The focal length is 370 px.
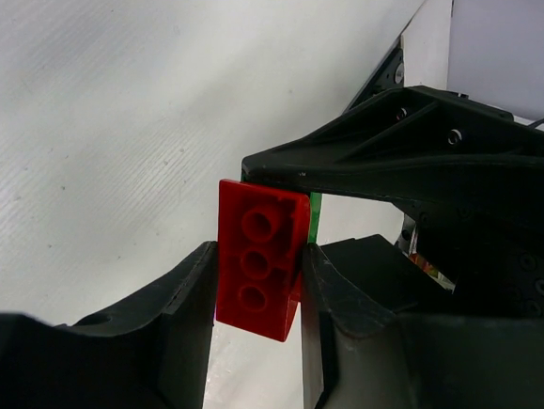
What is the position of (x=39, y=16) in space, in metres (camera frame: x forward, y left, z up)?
(0.187, 0.119, 0.097)

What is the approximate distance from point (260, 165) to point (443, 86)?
2.452ft

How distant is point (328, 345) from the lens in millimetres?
68

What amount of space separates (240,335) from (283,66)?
0.319 m

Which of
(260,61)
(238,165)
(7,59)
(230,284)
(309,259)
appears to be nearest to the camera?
(309,259)

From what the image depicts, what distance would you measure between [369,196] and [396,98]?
56mm

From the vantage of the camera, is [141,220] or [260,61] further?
[260,61]

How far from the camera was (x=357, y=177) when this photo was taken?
0.127 m

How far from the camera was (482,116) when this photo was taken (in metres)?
0.128

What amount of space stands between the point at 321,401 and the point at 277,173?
0.261 feet

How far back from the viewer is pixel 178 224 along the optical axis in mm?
313

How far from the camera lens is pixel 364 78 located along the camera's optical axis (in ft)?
1.583

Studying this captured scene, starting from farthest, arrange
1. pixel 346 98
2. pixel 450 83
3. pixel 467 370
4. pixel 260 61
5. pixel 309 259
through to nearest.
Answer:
pixel 450 83
pixel 346 98
pixel 260 61
pixel 309 259
pixel 467 370

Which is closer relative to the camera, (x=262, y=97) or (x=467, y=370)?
(x=467, y=370)

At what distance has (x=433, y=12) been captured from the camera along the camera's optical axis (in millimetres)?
586

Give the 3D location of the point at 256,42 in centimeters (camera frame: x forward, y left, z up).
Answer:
(31.1, 1.4, 13.7)

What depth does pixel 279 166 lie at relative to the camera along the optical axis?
0.445 ft

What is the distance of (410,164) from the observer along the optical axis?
0.392 ft

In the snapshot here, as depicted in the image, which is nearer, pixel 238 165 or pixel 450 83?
pixel 238 165

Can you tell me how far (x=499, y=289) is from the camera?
0.142m

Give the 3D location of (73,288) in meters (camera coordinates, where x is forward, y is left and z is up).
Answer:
(0.255, 0.140, -0.059)

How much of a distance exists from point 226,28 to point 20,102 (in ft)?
0.513

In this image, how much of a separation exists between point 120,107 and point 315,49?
223 millimetres
